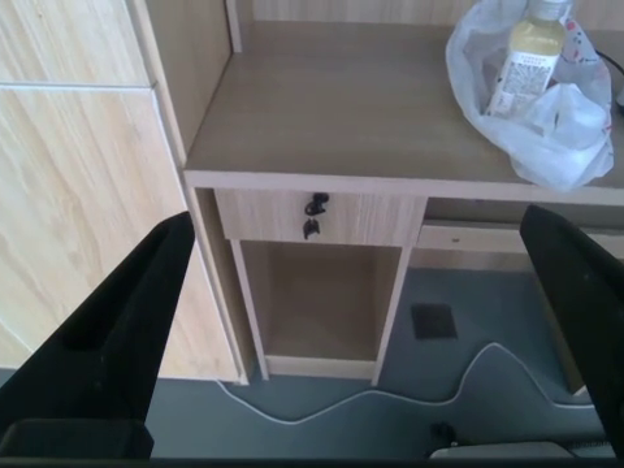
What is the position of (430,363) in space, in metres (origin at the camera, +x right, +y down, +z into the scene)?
(0.279, 0.306, 1.011)

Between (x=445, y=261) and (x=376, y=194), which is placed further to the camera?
(x=445, y=261)

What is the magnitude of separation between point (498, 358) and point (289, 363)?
505 mm

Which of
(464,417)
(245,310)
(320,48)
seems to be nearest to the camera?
(320,48)

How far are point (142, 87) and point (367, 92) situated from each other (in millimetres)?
321

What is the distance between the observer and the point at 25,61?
16.48 inches

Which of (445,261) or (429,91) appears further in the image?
(445,261)

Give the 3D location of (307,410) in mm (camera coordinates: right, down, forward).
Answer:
(-12, 389, 942)

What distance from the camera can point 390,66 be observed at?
67.5 centimetres

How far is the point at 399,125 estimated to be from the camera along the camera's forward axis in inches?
22.76

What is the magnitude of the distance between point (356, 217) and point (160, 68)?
0.951 feet

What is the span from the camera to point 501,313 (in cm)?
109.0

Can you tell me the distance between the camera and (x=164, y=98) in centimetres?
46.1

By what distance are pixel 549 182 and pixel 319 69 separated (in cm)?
36.9

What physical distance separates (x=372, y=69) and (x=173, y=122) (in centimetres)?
33.6

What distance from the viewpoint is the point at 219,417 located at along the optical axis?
0.926m

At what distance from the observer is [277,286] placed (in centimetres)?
100.7

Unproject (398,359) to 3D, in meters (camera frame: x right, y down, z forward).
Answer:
(0.203, 0.298, 1.014)

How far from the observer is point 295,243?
1.087 m

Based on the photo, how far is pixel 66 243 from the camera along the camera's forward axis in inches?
23.87

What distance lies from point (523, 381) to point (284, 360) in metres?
0.560

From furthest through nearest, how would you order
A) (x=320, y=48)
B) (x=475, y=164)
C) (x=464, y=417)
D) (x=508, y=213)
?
(x=464, y=417), (x=320, y=48), (x=508, y=213), (x=475, y=164)
